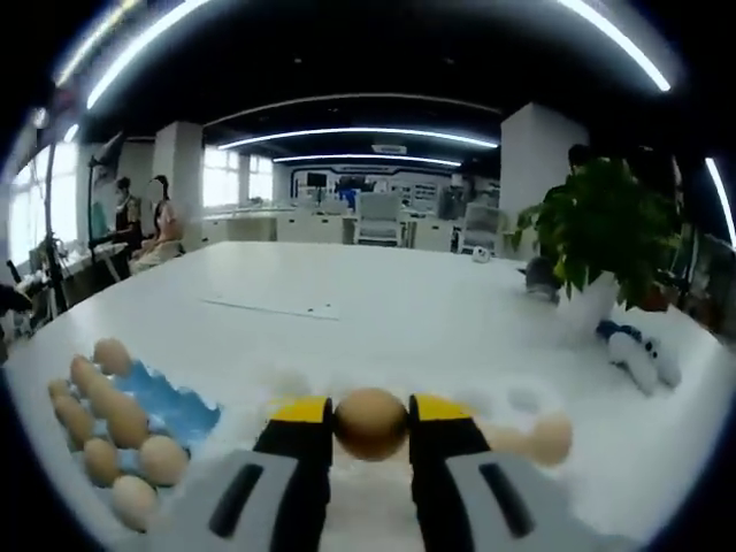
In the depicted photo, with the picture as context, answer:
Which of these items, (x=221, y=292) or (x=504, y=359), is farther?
(x=221, y=292)

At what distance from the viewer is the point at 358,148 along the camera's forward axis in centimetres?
526.6

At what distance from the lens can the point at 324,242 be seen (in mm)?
2490

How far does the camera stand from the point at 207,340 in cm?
27.2

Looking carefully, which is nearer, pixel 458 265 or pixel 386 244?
pixel 458 265

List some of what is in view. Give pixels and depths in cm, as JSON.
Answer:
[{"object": "egg", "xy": [370, 422], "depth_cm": 9.1}, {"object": "white tray", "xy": [506, 403], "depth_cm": 19.4}]

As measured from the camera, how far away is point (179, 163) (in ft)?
8.795

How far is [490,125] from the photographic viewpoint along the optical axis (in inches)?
130.49

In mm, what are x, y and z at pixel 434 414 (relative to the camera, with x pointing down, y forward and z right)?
(51, 83, 25)

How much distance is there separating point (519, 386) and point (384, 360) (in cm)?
16.2

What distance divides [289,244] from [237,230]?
242.8 centimetres

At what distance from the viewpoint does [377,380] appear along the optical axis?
239 mm

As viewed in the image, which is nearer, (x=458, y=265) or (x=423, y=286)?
(x=423, y=286)

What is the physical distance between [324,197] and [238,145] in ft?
8.455

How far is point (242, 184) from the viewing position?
16.503ft

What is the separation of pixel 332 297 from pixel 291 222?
90.37 inches

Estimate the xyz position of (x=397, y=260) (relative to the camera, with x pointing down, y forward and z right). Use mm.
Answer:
(-76, 738, 81)

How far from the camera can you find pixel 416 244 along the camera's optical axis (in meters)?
2.455
